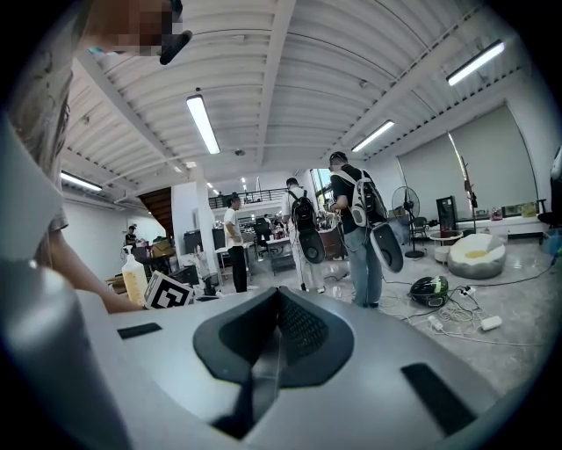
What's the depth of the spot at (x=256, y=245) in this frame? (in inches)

Around 147.4in.

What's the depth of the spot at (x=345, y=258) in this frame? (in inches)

Around 119.6in.

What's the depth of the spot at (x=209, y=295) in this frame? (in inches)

Around 17.3in.

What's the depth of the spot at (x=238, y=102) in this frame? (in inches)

Around 57.2in.

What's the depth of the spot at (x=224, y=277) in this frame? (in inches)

Around 114.5in.

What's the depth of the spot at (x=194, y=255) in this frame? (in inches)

Around 93.3in.

